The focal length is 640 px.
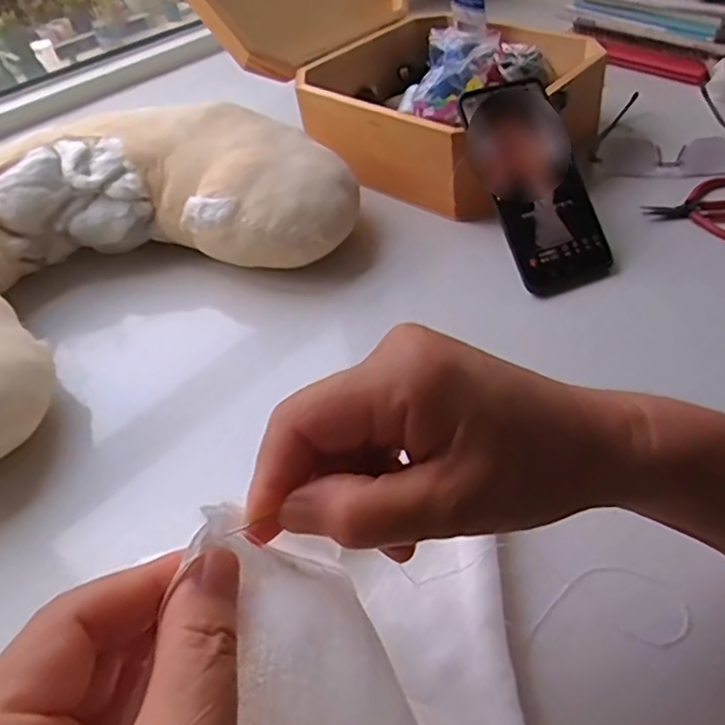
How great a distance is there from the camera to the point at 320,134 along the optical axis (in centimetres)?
59.2

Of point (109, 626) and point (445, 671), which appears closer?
point (109, 626)

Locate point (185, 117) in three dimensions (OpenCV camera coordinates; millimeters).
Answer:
(-152, -212, 550)

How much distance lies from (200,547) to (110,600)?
2.5 cm

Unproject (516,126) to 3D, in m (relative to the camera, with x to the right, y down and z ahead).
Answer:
(0.117, -0.181, 0.465)

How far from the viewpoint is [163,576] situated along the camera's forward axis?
0.19 metres

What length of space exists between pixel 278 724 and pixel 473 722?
129mm

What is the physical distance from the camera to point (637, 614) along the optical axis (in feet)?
0.99

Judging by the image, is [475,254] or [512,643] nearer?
[512,643]

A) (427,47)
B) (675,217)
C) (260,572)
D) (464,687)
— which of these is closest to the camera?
(260,572)

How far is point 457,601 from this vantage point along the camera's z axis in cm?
30.8

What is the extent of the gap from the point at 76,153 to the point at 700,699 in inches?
21.70

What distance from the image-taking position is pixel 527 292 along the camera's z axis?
47.1 cm

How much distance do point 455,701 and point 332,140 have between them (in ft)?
1.55

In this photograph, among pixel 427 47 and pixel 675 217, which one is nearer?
pixel 675 217

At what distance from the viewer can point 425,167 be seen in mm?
535

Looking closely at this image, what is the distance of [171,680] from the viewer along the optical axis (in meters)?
0.17

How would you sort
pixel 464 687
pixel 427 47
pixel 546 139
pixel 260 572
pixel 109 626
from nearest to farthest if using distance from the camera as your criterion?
pixel 109 626 < pixel 260 572 < pixel 464 687 < pixel 546 139 < pixel 427 47

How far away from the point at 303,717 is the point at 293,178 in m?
0.39

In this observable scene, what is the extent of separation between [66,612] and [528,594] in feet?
0.72

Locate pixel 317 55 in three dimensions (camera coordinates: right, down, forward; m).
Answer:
(-0.045, -0.307, 0.619)

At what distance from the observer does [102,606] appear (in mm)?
176

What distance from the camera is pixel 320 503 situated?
203 mm
